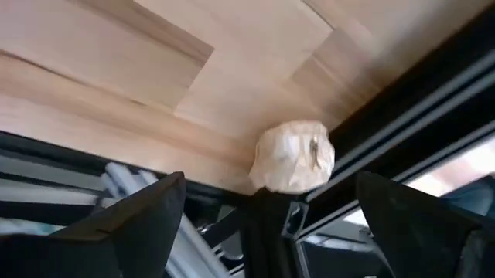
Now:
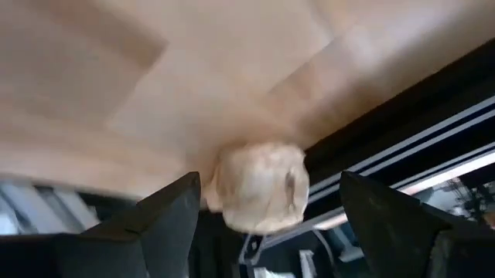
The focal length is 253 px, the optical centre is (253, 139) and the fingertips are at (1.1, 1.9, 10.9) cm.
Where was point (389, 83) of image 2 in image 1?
[396, 62]
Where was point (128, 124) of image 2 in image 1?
[190, 113]
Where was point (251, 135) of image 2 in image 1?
[284, 116]
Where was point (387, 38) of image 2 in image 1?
[381, 26]
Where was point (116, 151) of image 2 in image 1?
[182, 136]
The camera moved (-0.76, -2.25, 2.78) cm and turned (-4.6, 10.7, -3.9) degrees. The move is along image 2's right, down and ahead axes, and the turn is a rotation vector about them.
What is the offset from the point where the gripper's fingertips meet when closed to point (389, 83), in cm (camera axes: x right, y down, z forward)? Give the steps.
In image 1: (396, 62)
Lens distortion: small
Corrected for the turn = (396, 62) rotated by (4.6, -10.7, 3.9) degrees = (347, 55)
Shift in x = 347 - 389 = -42 px
Pixels from centre = 347 - 253 = 94 px
Depth = (focal length * move right - pixels from centre * move ahead) / shift = (253 * (-0.76) - 94 * 2.78) / (-42) = (-192.28 - 261.32) / (-42) = -453.6 / (-42) = 10.8 cm
Right of the camera = (x - centre x) * depth / focal length = (389 - 253) * 10.8 / 253 = 5.8 cm
Down from the camera = (y - centre y) * depth / focal length = (83 - 139) * 10.8 / 253 = -2.4 cm
Offset = (right, down, depth) - fingertips = (5.8, -2.4, 10.8) - (1.1, 1.9, 10.9) = (4.7, -4.3, -0.1) cm
Between the fingers? no
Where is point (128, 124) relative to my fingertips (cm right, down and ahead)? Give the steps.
In image 1: (190, 113)
Lens distortion: small
Corrected for the turn = (190, 113) rotated by (4.6, -10.7, 3.9) degrees = (138, 83)
Shift in y = 83 - 124 = -41 px
Pixels from centre = 83 - 139 = -56 px
Depth = (focal length * move down - pixels from centre * move ahead) / shift = (253 * (-2.25) - (-56) * 2.78) / (-41) = (-569.25 - (-155.68)) / (-41) = -413.57 / (-41) = 10.1 cm
Right of the camera = (x - centre x) * depth / focal length = (128 - 253) * 10.1 / 253 = -5.0 cm
Down from the camera = (y - centre y) * depth / focal length = (124 - 139) * 10.1 / 253 = -0.6 cm
Offset = (right, down, depth) - fingertips = (-5.0, -0.6, 10.1) - (1.1, 1.9, 10.9) = (-6.1, -2.5, -0.8) cm
Between the fingers? no
